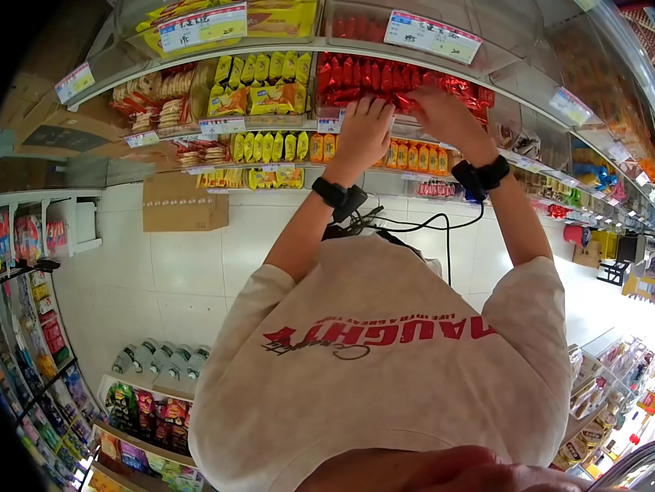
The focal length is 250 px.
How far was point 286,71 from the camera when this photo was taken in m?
0.468

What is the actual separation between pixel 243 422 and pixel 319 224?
0.310m

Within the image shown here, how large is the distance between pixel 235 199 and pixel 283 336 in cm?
132.3

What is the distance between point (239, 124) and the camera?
1.510 ft

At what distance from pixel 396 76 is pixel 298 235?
1.263 ft

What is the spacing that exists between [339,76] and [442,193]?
0.891 meters

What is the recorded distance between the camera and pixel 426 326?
26.4 centimetres

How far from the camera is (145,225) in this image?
1.193m

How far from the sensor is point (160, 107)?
44.6cm

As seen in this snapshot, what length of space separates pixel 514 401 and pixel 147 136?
77.6 cm

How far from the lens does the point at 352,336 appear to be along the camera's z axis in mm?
274

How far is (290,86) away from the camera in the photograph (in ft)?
1.513

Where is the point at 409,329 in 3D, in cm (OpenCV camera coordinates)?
(9.3, 9.7, 26.9)

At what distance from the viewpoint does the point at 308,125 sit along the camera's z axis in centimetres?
54.3

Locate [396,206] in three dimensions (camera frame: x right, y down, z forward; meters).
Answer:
(0.430, -0.254, 1.537)

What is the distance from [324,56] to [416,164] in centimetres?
49.0

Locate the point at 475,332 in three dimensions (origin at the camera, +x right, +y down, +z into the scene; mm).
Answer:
(167, 99, 239)

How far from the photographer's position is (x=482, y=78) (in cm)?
26.7
